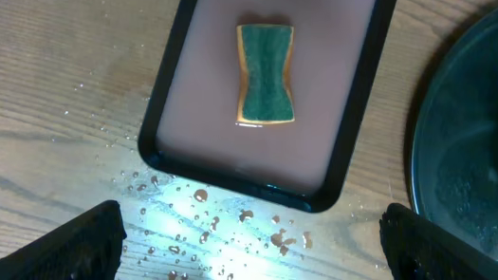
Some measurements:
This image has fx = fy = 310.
the green sponge located at (x=264, y=39) left/right of gripper ... Right.
the black tray located at (x=283, y=196) lateral displacement from the gripper axis ... 3 centimetres to the right.
the green sponge located at (x=264, y=39) along-axis distance ahead of gripper ... 21 centimetres.
